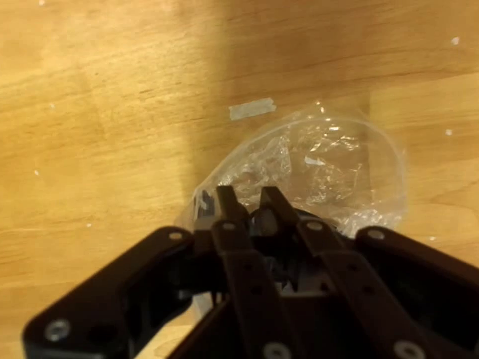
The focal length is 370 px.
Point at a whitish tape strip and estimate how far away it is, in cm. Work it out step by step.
Location: (260, 106)
Edge pixels: (229, 114), (273, 103)
Size in pixels = √((273 - 229)² + (114 - 103)²) = 45 px
Real size ≈ 4.0 cm
Distance = focal length · real size / size in pixels = 370 · 4.0 / 45 = 32.9 cm
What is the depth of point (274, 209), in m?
0.147
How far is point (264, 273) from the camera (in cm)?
9.5
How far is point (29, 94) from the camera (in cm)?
35.6
